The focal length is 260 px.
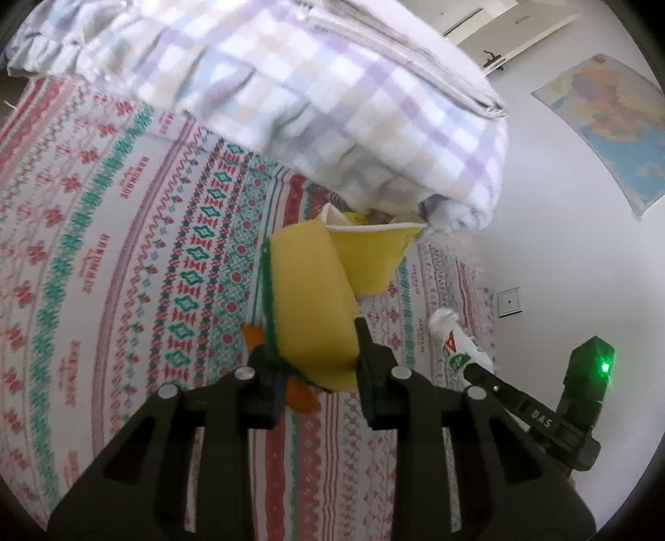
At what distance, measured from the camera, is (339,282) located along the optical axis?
109mm

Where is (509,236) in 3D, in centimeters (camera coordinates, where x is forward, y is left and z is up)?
(80.4, -73.0, 10.2)

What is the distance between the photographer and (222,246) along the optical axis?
173 mm

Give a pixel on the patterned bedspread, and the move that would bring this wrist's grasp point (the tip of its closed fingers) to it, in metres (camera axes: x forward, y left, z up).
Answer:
[125, 250], offset (-0.002, 0.126, 0.042)

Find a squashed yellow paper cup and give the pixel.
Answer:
[370, 258]

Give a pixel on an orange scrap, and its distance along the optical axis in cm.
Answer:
(299, 393), 15.4 cm

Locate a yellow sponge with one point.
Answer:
(308,308)

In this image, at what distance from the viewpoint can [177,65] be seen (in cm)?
12.1

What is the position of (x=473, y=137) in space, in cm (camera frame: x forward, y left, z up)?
(17.8, -13.4, 11.0)

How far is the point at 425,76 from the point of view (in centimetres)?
15.6

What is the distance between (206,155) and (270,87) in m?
0.081

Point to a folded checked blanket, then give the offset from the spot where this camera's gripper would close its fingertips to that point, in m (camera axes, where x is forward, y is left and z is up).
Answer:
[333,104], offset (0.029, -0.008, 0.148)

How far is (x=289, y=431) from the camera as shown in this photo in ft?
0.490

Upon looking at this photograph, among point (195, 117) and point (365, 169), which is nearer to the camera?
point (195, 117)

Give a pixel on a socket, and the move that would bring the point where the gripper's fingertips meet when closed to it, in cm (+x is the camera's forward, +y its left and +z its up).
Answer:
(510, 302), offset (53.5, -61.6, -9.6)

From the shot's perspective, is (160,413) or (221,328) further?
(221,328)

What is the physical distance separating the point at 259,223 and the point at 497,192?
22.3 centimetres

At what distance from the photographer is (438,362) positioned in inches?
10.81

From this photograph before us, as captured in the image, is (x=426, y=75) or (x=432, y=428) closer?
(x=432, y=428)

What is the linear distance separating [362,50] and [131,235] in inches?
8.33

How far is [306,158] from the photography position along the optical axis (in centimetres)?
19.3

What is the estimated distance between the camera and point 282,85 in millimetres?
145

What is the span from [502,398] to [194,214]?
0.291 meters
